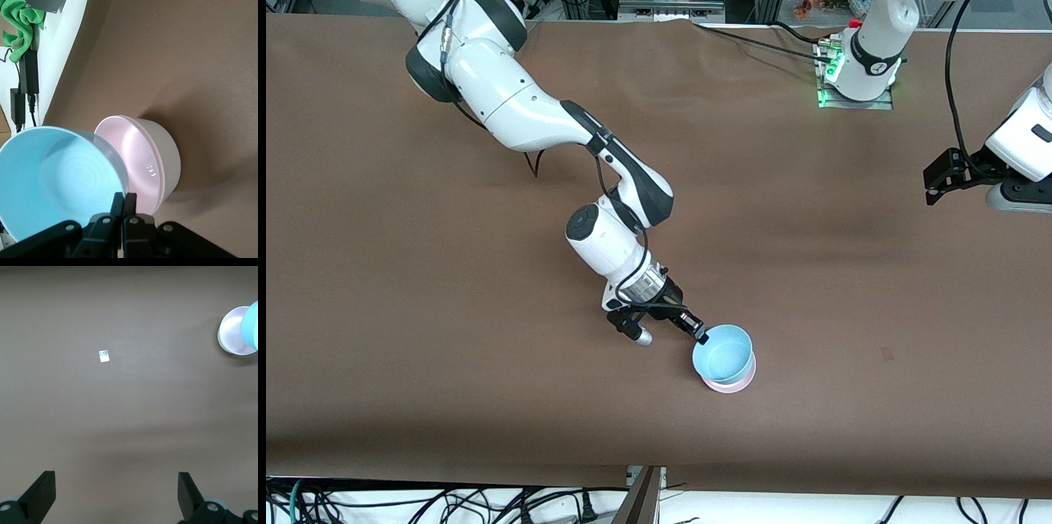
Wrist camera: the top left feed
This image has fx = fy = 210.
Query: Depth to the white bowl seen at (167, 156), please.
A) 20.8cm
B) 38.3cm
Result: A
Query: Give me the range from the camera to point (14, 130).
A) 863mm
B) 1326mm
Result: A
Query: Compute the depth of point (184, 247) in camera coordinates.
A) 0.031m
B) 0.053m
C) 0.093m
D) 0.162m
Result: C
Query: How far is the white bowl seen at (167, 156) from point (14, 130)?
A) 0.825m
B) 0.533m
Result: A
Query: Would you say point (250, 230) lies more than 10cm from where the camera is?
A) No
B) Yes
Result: B
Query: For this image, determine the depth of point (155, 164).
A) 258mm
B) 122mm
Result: A
